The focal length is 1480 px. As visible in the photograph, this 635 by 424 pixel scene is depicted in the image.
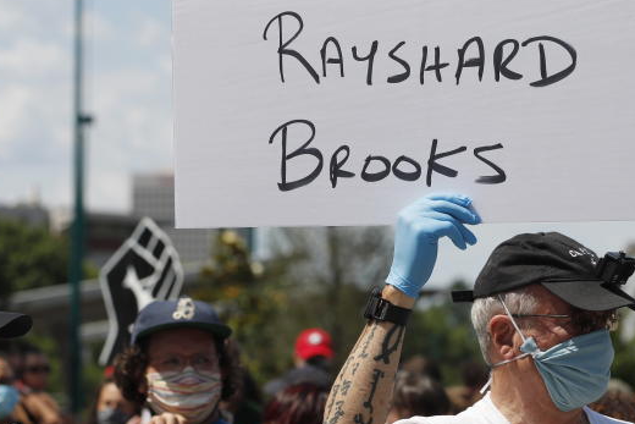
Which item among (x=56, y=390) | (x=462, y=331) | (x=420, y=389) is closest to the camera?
(x=420, y=389)

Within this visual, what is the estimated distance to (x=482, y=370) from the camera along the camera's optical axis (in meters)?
9.94

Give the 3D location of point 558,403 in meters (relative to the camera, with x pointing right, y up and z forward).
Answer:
(0.51, -0.40, 3.09)

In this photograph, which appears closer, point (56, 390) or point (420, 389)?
point (420, 389)

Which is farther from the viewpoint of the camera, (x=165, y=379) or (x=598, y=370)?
(x=165, y=379)

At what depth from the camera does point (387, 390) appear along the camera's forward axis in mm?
2928

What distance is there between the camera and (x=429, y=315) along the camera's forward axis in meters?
36.3

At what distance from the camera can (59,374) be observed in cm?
6568

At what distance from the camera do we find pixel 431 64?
3391 mm

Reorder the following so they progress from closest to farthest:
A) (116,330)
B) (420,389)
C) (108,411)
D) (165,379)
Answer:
(165,379)
(420,389)
(108,411)
(116,330)

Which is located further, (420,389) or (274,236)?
(274,236)

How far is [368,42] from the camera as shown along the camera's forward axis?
11.2ft

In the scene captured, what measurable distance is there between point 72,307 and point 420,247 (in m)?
23.0

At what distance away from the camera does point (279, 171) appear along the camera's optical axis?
3406 mm

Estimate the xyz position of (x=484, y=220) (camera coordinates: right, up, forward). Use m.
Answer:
(0.37, -0.02, 3.29)

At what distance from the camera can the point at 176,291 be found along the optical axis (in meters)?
9.12

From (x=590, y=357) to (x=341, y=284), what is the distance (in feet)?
120

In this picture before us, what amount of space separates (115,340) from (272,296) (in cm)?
2484

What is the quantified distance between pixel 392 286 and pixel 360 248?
37.3 meters

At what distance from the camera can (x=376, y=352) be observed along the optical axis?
2.92 metres

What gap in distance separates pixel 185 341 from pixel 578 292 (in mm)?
1845

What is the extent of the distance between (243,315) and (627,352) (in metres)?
10.5

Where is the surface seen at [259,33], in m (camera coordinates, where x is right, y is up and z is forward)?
(-0.14, 0.42, 3.46)
